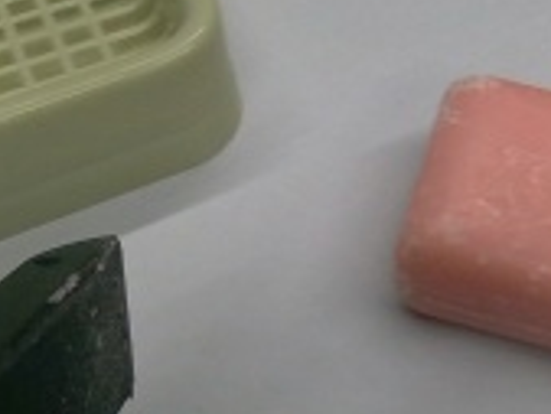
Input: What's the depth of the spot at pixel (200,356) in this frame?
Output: Somewhere near 5.9 in.
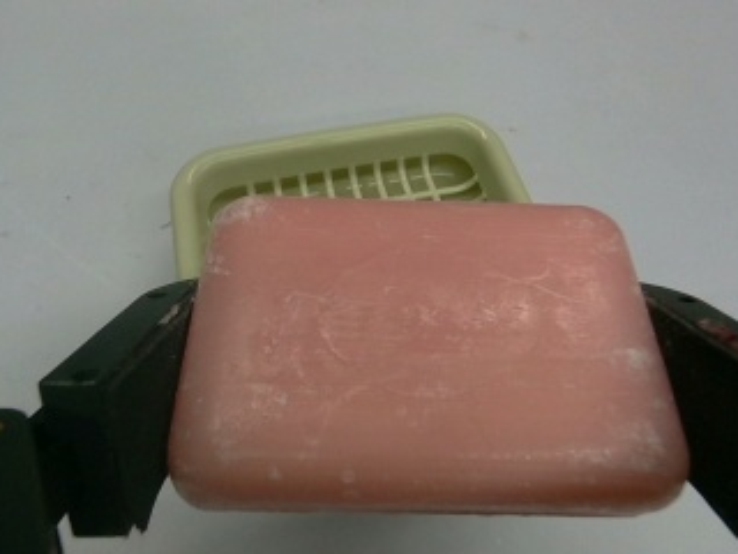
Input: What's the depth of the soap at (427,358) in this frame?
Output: Somewhere near 2.9 in.
